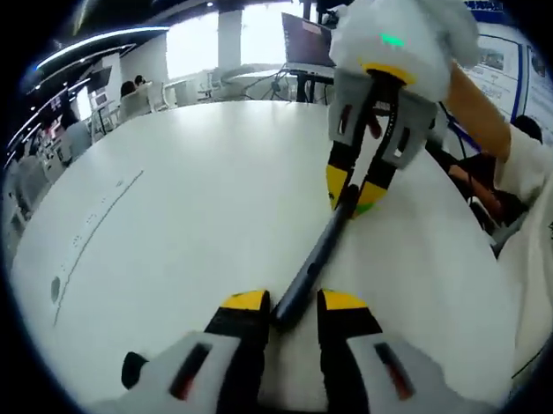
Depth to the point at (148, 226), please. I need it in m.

around 0.170 meters

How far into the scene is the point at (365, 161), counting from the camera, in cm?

around 23.5 centimeters

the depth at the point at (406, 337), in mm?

around 87 millimeters

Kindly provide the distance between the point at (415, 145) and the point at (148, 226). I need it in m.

around 0.265 meters

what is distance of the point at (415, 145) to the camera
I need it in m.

around 0.107 meters

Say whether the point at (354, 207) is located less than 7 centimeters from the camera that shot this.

no

